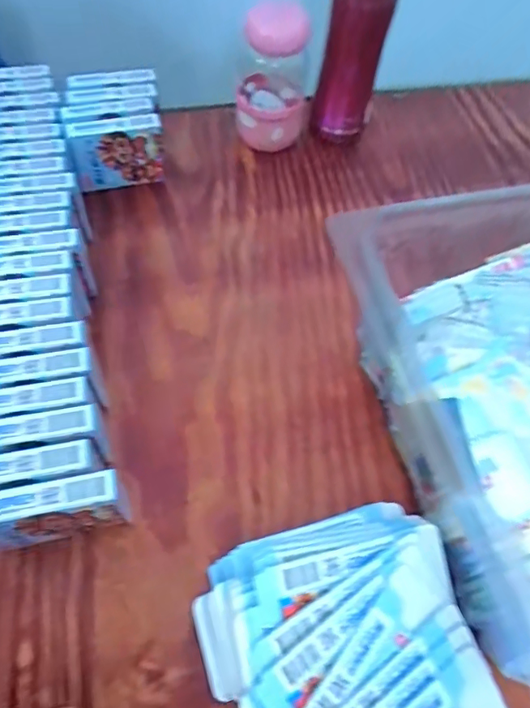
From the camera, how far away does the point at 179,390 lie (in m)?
0.432

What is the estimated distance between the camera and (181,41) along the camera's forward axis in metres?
0.758

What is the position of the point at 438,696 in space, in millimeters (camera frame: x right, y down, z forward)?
(105, 207, 291)

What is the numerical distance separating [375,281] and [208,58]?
67.0cm

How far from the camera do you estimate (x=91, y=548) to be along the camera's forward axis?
357mm

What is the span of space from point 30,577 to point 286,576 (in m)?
0.186

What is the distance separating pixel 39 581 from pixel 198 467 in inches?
5.38

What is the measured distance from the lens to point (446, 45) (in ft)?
3.158

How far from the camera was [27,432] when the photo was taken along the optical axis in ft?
1.072

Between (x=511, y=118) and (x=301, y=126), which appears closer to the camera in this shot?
(x=301, y=126)

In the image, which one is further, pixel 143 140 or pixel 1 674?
pixel 143 140

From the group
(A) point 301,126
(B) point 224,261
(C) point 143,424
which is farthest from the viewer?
(A) point 301,126

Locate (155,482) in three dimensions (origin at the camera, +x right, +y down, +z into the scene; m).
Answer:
(-0.087, 0.101, 0.386)

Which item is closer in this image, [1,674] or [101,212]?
[1,674]

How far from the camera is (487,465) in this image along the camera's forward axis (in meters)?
0.344

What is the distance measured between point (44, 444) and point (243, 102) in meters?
0.433

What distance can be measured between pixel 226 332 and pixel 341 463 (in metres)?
0.159

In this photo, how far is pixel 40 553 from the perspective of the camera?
1.162 ft

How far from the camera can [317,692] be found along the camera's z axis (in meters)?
0.283

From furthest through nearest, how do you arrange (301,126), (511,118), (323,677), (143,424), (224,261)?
(511,118) > (301,126) > (224,261) > (143,424) > (323,677)

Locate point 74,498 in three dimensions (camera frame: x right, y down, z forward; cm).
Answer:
(-12.0, 9.1, 30.8)

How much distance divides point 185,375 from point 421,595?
25.4 cm

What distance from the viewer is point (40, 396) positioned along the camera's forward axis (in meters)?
0.343
